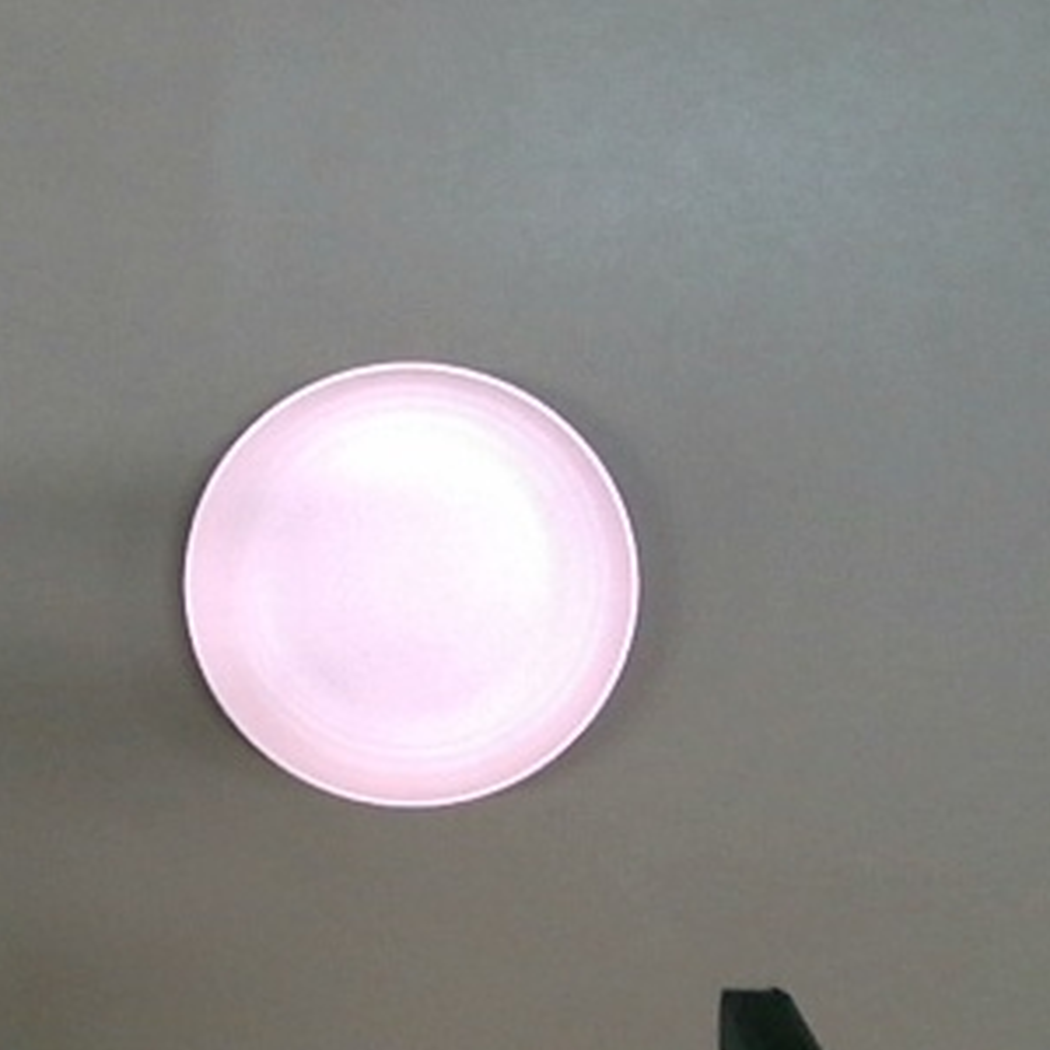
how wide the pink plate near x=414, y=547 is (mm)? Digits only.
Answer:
194
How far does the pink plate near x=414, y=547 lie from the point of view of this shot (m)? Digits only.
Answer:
0.599
